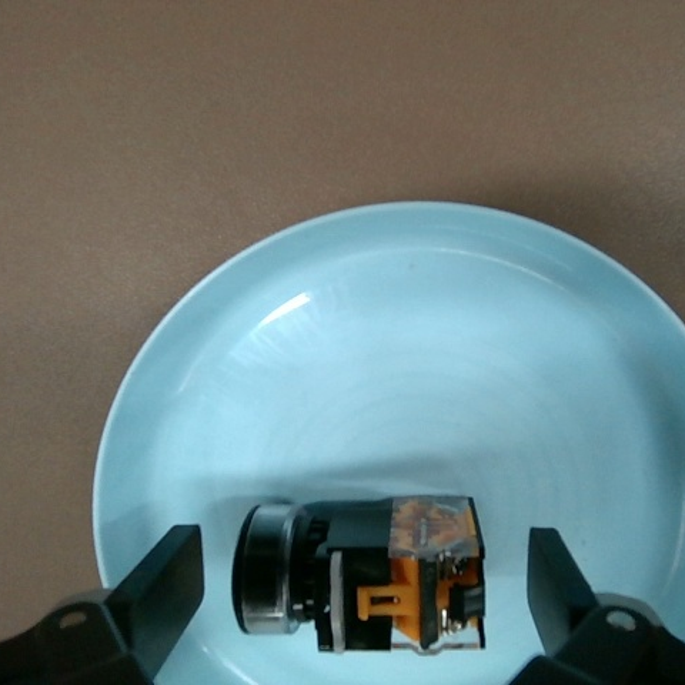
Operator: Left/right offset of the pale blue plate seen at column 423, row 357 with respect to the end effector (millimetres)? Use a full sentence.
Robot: Taken left-right from the claw, the pale blue plate seen at column 423, row 357 is located 17 mm right.
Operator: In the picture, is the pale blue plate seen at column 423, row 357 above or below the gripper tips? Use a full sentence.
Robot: The pale blue plate seen at column 423, row 357 appears above the gripper tips in the picture.
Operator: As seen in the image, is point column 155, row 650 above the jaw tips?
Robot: No.
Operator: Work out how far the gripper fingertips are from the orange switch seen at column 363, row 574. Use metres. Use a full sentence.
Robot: Measured at the fingertips, my distance to the orange switch seen at column 363, row 574 is 0.022 m.
